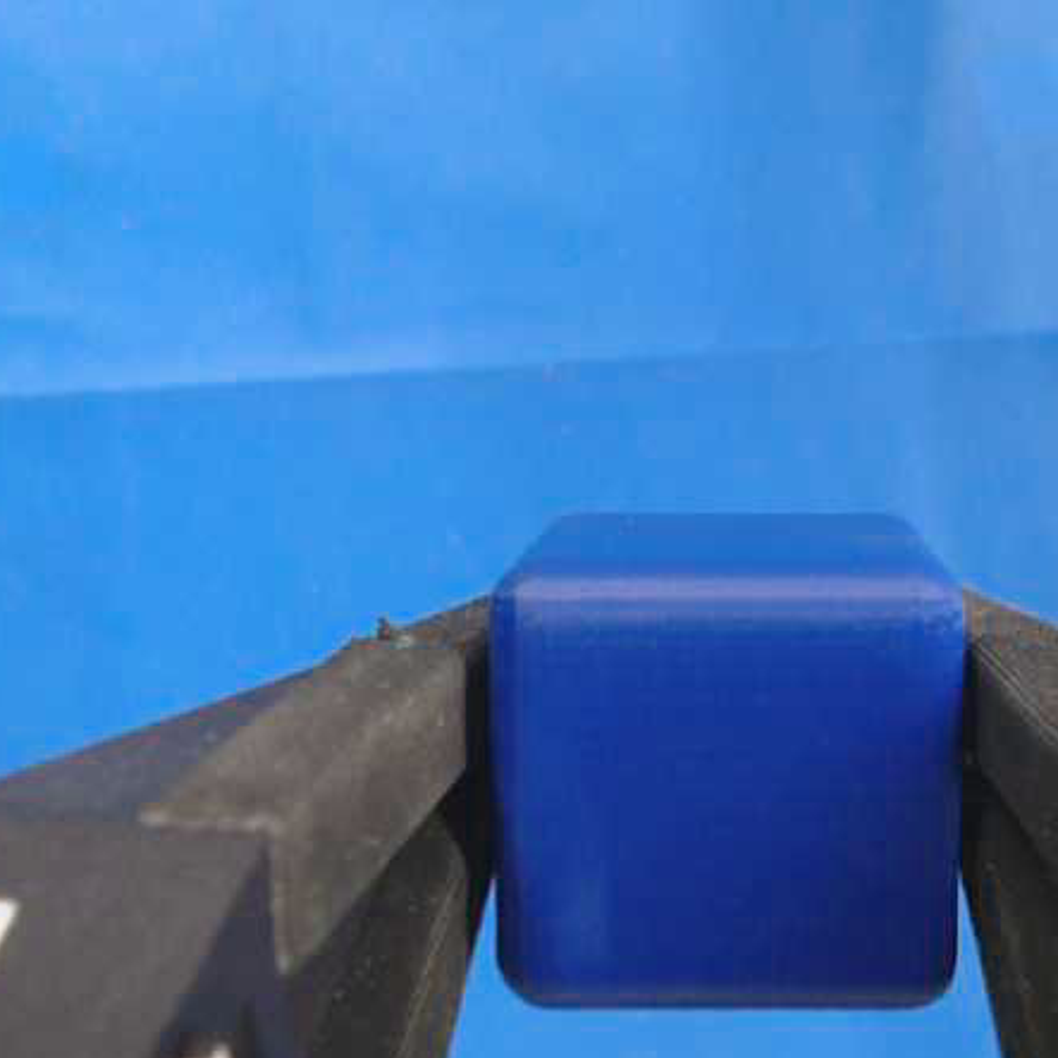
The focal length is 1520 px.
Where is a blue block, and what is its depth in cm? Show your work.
Location: (724, 755)
Endpoints: (493, 760), (958, 760)
Apparent span = 958 - 493 = 465 px
Actual span ~ 4.1 cm
Depth = focal length * actual span / apparent span = 1520 * 4.1 / 465 = 13.4 cm
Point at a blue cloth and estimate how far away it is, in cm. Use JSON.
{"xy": [736, 237], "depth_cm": 36.3}
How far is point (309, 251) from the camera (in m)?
0.360
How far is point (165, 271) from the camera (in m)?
0.359
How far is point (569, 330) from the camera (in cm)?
36.3
